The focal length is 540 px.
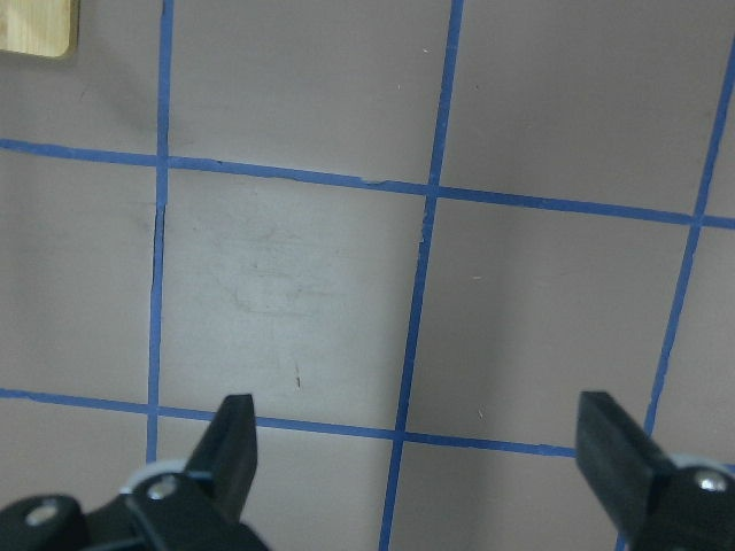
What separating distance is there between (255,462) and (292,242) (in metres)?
0.35

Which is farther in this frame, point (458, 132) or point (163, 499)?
point (458, 132)

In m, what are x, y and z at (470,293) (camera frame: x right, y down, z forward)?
(0.086, 0.018, 0.493)

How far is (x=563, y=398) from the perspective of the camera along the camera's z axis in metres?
0.51

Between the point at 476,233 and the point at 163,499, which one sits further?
the point at 476,233

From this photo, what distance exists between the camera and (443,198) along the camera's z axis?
0.48 metres

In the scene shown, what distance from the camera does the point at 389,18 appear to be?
17.59 inches

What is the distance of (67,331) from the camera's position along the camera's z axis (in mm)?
501

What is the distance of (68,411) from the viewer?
517 mm

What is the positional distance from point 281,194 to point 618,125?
0.978ft

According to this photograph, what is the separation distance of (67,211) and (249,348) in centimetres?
20.3

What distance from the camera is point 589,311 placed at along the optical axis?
19.54 inches

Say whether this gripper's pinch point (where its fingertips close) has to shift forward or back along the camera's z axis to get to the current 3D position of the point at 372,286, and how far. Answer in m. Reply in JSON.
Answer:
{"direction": "forward", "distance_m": 0.333}

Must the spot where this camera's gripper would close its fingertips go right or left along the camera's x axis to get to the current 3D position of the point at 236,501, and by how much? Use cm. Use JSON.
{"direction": "left", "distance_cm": 4.4}

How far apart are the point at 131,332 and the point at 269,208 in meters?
0.18

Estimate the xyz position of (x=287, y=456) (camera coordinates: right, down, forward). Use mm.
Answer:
(-87, 179, 526)

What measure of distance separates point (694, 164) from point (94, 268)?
54.3cm

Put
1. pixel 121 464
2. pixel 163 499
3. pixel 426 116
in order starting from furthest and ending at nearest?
pixel 121 464 > pixel 426 116 > pixel 163 499

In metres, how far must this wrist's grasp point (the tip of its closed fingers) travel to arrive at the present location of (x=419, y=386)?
0.36

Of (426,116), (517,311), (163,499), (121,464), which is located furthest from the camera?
(121,464)

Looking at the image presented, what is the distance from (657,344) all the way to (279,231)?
366 mm

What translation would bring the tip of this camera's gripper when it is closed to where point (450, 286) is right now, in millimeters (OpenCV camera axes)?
(56, -27, 332)

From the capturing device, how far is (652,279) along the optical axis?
490 millimetres

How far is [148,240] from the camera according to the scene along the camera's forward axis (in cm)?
48.4

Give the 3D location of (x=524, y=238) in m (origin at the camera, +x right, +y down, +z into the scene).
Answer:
(0.133, -0.032, 0.483)

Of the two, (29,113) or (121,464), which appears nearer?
(29,113)

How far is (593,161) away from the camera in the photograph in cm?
46.9
